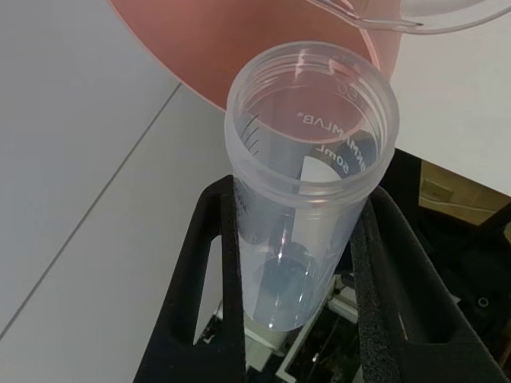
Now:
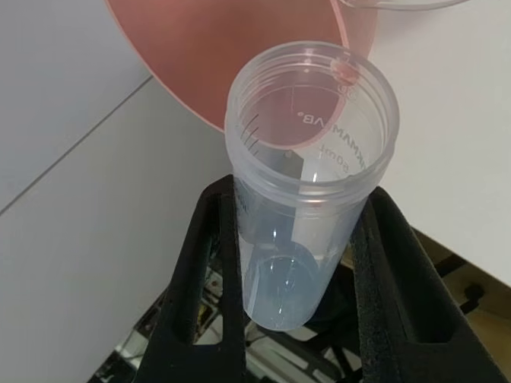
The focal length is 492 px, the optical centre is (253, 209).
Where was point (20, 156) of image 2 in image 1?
[81, 178]
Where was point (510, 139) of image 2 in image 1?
out of view
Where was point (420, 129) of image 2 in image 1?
[476, 92]
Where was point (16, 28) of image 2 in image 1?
[51, 62]
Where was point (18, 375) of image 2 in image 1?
[121, 365]
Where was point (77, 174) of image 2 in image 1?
[137, 180]
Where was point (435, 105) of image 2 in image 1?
[489, 65]
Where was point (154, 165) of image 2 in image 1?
[211, 152]
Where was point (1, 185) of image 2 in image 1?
[70, 207]
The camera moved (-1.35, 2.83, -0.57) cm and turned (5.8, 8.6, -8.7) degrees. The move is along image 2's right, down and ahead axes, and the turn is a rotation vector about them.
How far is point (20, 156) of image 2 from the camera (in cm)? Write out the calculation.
In image 1: (81, 178)
Lens distortion: small
Corrected for the turn = (81, 178) rotated by (-5.8, -8.6, 8.7) degrees = (-3, 194)
Disparity in y = 194 - 156 = 38 px
Pixels from centre = 194 - 209 = -15 px
Depth = (focal length · move down - pixels from centre · move ahead) / disparity = (492 · 2.83 - (-15) · (-0.57)) / 38 = (1392.36 - 8.55) / 38 = 1383.81 / 38 = 36.4 cm
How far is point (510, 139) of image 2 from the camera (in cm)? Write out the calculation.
In image 1: out of view, so can't triangulate
Estimated depth ≈ 26.4 cm
